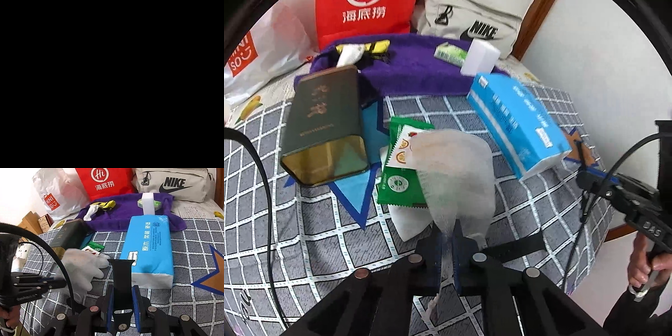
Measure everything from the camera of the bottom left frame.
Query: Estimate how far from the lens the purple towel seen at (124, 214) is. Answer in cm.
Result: It's about 35.2 cm away.
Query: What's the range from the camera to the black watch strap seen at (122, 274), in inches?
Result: About 4.6 in from the camera.
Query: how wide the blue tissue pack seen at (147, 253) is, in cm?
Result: About 8.4 cm.
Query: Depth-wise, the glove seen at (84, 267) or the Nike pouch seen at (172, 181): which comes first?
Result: The glove is closer.
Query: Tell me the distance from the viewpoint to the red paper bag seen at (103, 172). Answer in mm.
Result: Its depth is about 344 mm.
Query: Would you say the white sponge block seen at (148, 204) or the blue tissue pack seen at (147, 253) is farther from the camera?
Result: It's the white sponge block.
